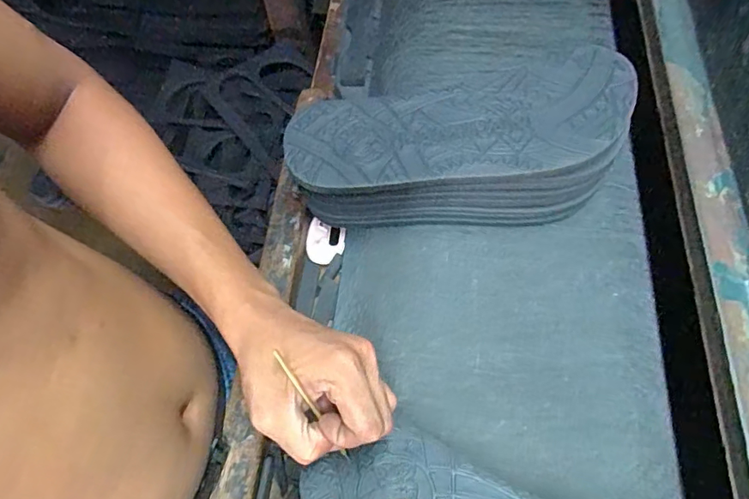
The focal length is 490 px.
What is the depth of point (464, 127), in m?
0.40
